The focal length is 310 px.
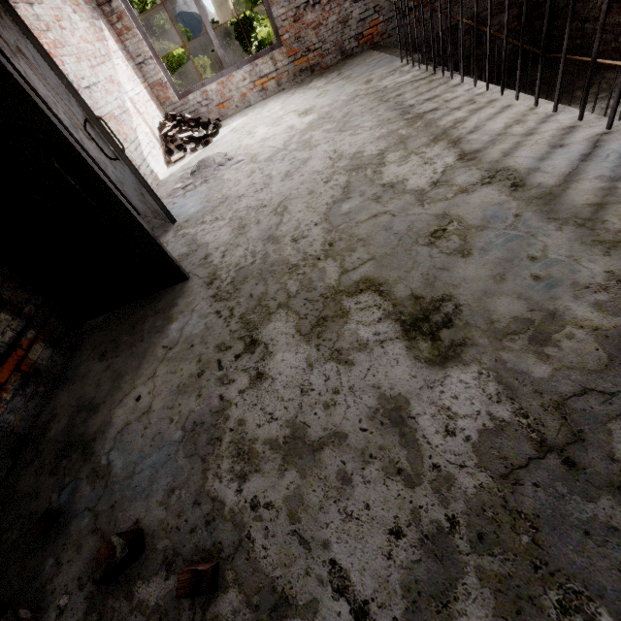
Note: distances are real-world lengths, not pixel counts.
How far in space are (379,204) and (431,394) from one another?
1.73m

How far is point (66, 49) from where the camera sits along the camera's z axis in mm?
4375

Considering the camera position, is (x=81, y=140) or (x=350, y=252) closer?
(x=350, y=252)

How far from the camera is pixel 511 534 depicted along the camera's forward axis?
102 cm

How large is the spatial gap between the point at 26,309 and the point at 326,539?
115 inches

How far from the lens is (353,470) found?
4.31 feet

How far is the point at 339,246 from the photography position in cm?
239

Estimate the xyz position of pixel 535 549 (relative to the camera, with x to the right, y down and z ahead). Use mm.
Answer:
(705, 751, 975)

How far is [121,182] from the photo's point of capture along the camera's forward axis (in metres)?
4.13

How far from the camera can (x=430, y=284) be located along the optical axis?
1.83 metres

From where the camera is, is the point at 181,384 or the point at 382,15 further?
the point at 382,15

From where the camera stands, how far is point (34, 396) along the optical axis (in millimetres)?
2393

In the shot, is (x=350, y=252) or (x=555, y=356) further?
(x=350, y=252)

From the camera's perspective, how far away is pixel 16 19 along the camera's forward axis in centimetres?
260

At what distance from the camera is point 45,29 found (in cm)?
408

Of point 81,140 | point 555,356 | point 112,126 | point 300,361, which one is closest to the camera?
point 555,356

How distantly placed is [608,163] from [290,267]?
7.13 feet

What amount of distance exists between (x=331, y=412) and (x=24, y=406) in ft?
7.77

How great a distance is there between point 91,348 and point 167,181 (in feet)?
12.6

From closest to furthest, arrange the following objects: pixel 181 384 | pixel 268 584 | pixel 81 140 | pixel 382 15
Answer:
pixel 268 584 → pixel 181 384 → pixel 81 140 → pixel 382 15

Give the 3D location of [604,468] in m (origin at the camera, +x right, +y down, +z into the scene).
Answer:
(0.99, 0.53, 1.04)

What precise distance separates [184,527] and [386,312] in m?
1.46

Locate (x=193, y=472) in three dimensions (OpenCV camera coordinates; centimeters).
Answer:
(-59, 82, 158)
